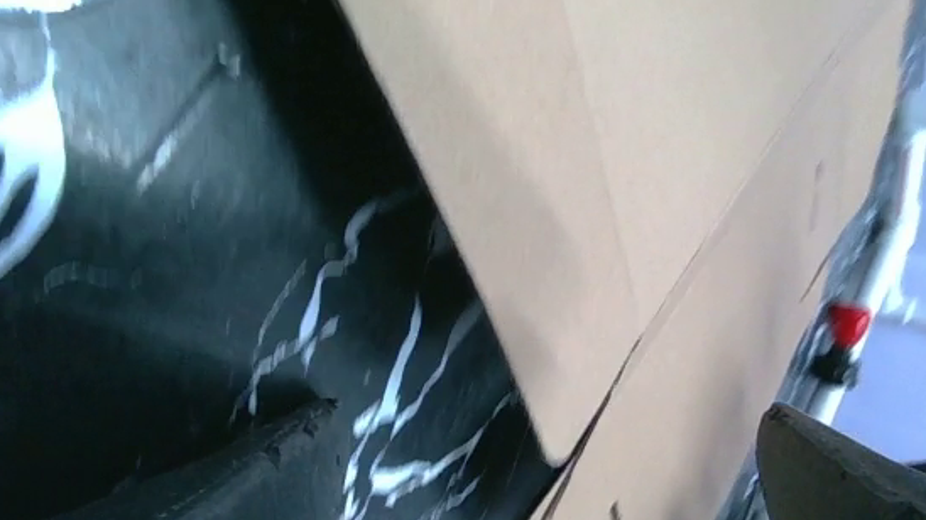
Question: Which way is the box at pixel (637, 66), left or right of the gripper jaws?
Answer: Right.

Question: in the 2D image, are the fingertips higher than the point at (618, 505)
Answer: Yes.

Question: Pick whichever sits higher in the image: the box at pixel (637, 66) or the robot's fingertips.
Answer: The box at pixel (637, 66).

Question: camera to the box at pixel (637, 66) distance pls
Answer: Approx. 0.204m.

